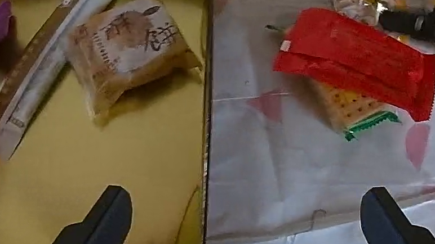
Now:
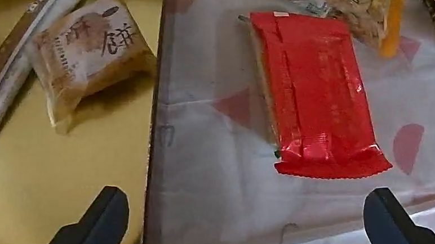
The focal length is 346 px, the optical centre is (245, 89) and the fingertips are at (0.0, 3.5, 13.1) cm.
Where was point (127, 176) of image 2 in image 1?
[161, 169]
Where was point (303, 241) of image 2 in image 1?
[332, 225]
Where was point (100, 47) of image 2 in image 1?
[142, 43]
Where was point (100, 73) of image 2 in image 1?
[143, 68]
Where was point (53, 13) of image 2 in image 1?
[86, 9]
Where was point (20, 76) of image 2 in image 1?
[55, 69]
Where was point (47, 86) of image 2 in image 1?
[86, 79]
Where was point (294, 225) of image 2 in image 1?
[323, 211]
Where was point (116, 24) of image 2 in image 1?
[158, 23]
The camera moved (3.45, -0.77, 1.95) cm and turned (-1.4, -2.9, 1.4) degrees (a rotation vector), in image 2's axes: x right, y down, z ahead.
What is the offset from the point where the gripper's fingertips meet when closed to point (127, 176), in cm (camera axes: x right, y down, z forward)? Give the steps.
Same point in image 1: (161, 169)
Lens distortion: too large to triangulate
Estimated depth ≈ 20.0 cm
Right of the camera ≈ -7.3 cm
Down from the camera ≈ 5.4 cm
From the fingertips = (right, down, depth) - fingertips = (-7.3, 5.4, 20.0) - (0.0, 3.5, 13.1) = (-7.3, 1.9, 6.9) cm
Between the fingers? no
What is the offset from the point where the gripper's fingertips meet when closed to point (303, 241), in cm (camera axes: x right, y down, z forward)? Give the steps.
Same point in image 1: (332, 225)
Lens distortion: noticeable, but triangulation still works here
Corrected for the turn = (332, 225) rotated by (1.4, 2.9, -1.4) degrees = (353, 215)
Parallax in x = 353 - 303 = 50 px
Pixels from centre = 353 - 245 = 108 px
Depth = (focal length * move right - pixels from centre * move ahead) / parallax = (346 * 3.45 - 108 * 1.95) / 50 = (1193.7 - 210.6) / 50 = 983.1 / 50 = 19.7 cm
Right of the camera ≈ 3.6 cm
Down from the camera ≈ 9.4 cm
From the fingertips = (right, down, depth) - fingertips = (3.6, 9.4, 19.7) - (0.0, 3.5, 13.1) = (3.6, 5.9, 6.6) cm
Between the fingers? no
